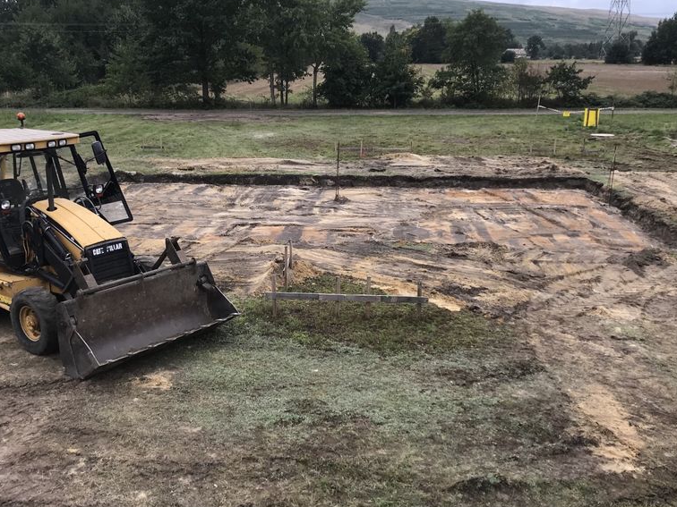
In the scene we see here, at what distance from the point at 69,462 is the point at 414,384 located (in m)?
3.65

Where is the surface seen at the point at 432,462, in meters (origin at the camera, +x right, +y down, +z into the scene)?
(0.85, 1.89, 5.59)

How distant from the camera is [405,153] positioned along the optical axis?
22193 millimetres

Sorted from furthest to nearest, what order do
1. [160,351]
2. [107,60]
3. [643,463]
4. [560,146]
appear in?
[107,60], [560,146], [160,351], [643,463]

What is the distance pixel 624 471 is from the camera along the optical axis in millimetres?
5684

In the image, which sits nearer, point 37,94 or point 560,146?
point 560,146

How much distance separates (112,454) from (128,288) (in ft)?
6.84

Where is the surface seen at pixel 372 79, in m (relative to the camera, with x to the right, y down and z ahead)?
(2.07, -10.62, 37.25)

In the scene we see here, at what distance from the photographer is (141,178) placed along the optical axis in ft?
59.7

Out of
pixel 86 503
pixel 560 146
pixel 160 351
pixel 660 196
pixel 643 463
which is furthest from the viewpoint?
pixel 560 146

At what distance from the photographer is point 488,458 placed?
570 cm

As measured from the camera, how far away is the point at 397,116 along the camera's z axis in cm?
3386

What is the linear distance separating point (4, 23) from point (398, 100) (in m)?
39.0

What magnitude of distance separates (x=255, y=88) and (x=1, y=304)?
42.7m

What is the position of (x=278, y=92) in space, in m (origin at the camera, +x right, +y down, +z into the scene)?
(-3.87, -10.44, 39.30)

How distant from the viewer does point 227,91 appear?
4596 centimetres

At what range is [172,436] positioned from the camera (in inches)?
229

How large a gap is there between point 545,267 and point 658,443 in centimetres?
557

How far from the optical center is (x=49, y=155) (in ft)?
26.0

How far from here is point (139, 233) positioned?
13163 mm

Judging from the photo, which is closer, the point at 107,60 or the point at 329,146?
the point at 329,146

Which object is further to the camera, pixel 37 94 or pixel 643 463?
pixel 37 94

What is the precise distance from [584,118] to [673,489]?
25806 millimetres
